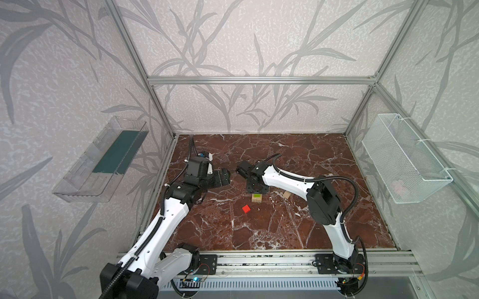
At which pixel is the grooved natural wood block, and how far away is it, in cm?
(255, 197), 91.3 cm
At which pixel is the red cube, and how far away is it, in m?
(246, 208), 0.898 m
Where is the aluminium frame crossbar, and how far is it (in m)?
(151, 80), 0.956 m
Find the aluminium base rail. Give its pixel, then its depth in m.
(270, 263), 0.766 m
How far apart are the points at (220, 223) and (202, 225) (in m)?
0.080
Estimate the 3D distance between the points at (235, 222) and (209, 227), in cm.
12.0
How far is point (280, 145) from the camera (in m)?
1.180
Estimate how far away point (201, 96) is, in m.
1.067
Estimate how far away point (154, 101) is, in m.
1.037
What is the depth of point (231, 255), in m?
0.786
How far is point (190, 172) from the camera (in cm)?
58.2
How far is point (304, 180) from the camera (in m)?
0.556
